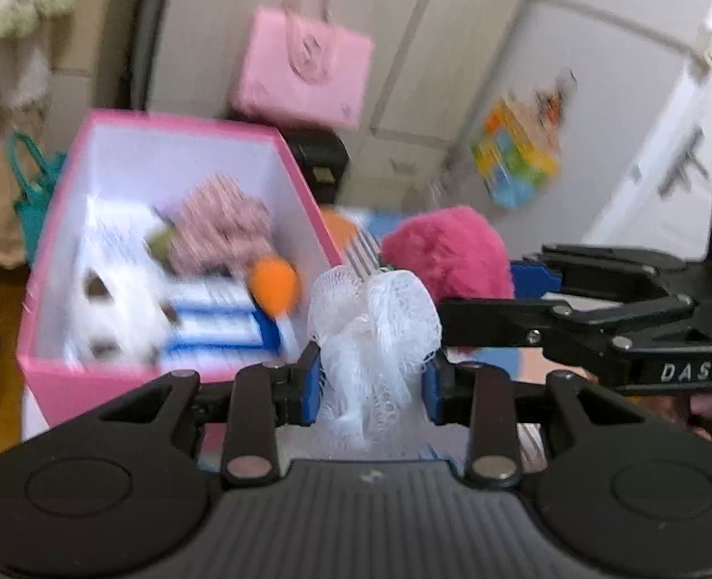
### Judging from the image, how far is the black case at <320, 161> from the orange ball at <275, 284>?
roughly 71.3 cm

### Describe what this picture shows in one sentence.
A black gripper holds a white mesh item near an open box of soft toys and other small things, while another gripper on the right holds a fluffy ball in a room with cupboards behind.

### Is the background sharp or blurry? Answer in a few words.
Blurry and out of focus.

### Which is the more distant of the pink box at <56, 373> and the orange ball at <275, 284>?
the orange ball

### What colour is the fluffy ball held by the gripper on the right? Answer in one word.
Pink

